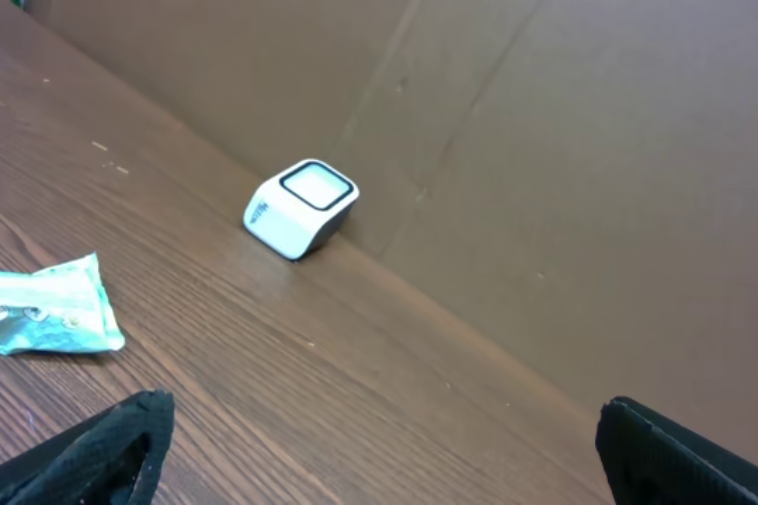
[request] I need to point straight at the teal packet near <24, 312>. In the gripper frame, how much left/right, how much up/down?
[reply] 21.2 centimeters to the left, then 7.1 centimeters down
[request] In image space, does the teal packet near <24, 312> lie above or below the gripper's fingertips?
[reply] above
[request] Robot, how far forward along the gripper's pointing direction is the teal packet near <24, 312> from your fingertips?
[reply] 15.2 centimeters
